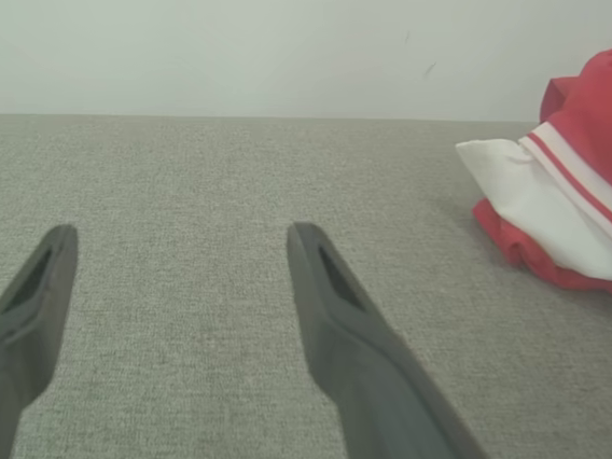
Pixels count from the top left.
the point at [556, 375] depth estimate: 24 centimetres
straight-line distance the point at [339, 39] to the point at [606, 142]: 38 centimetres
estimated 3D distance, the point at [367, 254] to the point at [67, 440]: 17 centimetres
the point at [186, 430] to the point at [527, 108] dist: 62 centimetres
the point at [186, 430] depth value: 19 centimetres
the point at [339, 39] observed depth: 60 centimetres
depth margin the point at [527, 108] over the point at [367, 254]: 40 centimetres
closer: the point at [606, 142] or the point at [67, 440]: the point at [67, 440]
